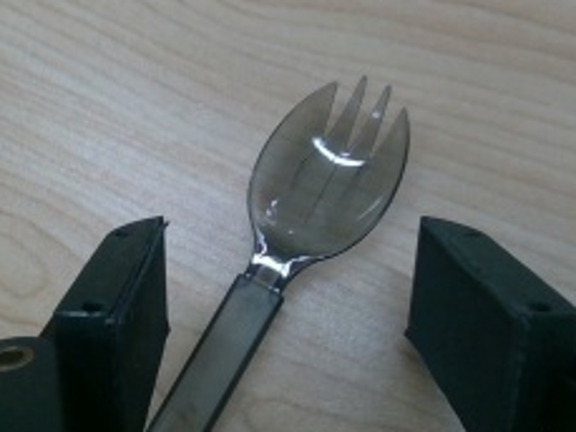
Question: Work out how far the spot at pixel (157, 139) is from the camera's viewpoint.
Answer: Around 139 mm

Question: Tell me the distance from the camera to the spot at pixel (562, 335).
Answer: Around 70 mm

Question: i need the depth for the spot at pixel (3, 219)
Answer: Around 132 mm

Question: Between the spot at pixel (288, 290) and the spot at pixel (159, 307), which is at greater depth?
Answer: The spot at pixel (288, 290)

